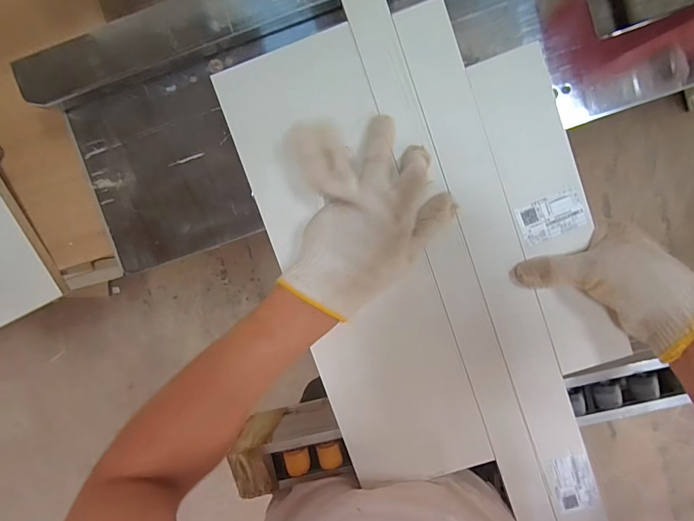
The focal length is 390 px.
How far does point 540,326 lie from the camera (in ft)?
1.267

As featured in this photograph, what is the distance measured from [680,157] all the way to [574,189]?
4.602 feet

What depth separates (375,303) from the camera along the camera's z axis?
1.307 ft

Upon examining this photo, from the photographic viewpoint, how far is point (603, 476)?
1.502m

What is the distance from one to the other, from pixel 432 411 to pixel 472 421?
4.1 cm

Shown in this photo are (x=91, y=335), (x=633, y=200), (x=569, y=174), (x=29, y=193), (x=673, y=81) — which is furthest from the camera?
(x=91, y=335)

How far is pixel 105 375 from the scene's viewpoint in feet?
5.623

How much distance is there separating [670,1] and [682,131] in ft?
4.281

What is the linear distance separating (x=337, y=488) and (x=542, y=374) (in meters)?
0.239

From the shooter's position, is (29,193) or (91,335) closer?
(29,193)

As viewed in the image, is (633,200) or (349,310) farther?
(633,200)

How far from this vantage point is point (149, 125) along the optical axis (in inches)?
15.84

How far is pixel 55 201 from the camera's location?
1.683ft

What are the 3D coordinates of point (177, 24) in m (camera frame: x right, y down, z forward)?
(-0.156, -0.217, 0.363)

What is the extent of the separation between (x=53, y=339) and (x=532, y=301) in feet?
5.976

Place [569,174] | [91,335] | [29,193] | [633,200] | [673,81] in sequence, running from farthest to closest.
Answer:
[91,335] → [633,200] → [673,81] → [29,193] → [569,174]

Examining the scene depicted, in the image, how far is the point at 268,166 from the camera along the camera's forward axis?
38.2cm

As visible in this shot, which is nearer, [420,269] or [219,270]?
[420,269]

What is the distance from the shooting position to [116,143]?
0.407 metres

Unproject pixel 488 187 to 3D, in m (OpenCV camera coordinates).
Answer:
(0.135, -0.069, 0.375)

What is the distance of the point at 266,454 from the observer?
1.458 feet

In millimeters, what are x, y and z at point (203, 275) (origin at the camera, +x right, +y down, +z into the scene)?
(-523, 54, 1437)

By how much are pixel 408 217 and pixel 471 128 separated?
11.4cm
